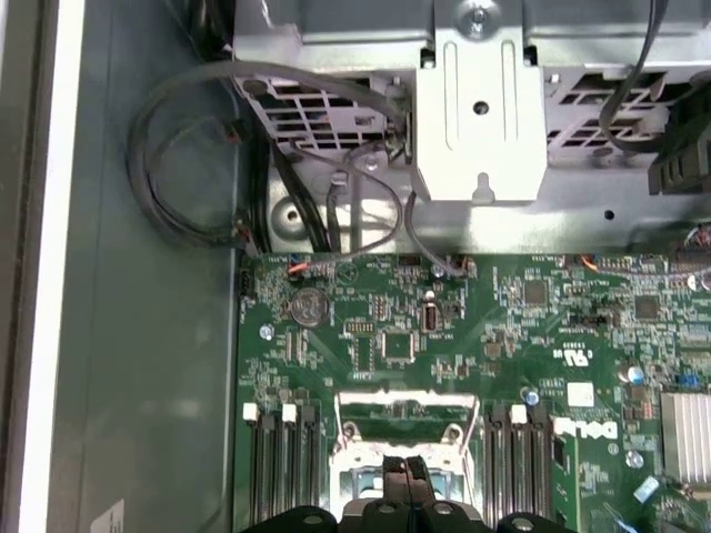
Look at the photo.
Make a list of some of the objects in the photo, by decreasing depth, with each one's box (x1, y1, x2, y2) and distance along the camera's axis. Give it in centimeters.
1. gray cable: [326, 183, 344, 253], 26.1 cm
2. gray cable: [291, 142, 403, 269], 26.1 cm
3. gray cable: [344, 140, 387, 164], 23.6 cm
4. black memory slot: [249, 422, 262, 526], 23.4 cm
5. black memory slot: [259, 414, 277, 522], 23.3 cm
6. black memory slot: [282, 423, 299, 512], 23.2 cm
7. green motherboard: [234, 254, 711, 533], 23.0 cm
8. black memory slot: [483, 413, 497, 527], 22.7 cm
9. black memory slot: [492, 405, 513, 522], 22.6 cm
10. black memory slot: [512, 423, 535, 513], 22.4 cm
11. black memory slot: [302, 406, 320, 506], 22.3 cm
12. silver heat sink: [661, 393, 711, 499], 21.8 cm
13. black memory slot: [530, 404, 552, 519], 21.5 cm
14. silver metal bracket: [414, 0, 547, 203], 16.4 cm
15. gray cable: [147, 115, 224, 179], 15.5 cm
16. gray cable: [127, 61, 405, 247], 14.3 cm

